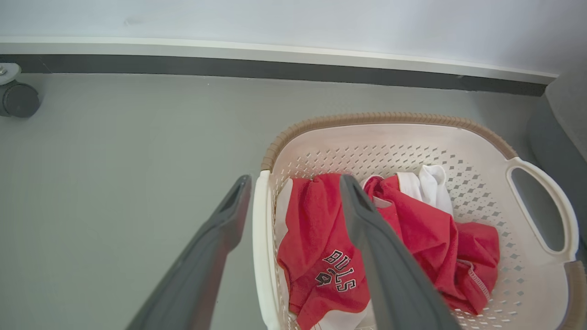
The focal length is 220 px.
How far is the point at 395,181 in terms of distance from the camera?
293 millimetres

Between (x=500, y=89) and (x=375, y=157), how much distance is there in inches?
18.86

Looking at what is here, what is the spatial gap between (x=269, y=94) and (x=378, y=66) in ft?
0.703

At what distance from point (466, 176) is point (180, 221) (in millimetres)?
386

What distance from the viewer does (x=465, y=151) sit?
0.275m

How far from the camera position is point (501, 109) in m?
0.487

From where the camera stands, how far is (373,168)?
0.308m

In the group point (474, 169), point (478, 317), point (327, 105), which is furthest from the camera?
point (327, 105)

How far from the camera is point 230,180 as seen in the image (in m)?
0.335

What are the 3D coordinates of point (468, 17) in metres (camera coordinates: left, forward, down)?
(-0.299, 0.362, -0.271)

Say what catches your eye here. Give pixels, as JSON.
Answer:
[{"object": "black caster wheel", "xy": [18, 99]}]

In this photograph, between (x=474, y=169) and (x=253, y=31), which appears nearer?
(x=474, y=169)

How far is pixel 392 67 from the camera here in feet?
1.401

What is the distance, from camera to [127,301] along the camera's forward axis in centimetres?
25.4

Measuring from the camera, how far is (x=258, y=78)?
425 millimetres

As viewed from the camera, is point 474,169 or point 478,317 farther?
point 474,169

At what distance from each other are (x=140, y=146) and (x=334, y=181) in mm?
296

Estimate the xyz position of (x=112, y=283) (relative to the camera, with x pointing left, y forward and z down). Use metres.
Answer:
(0.221, 0.259, 0.132)
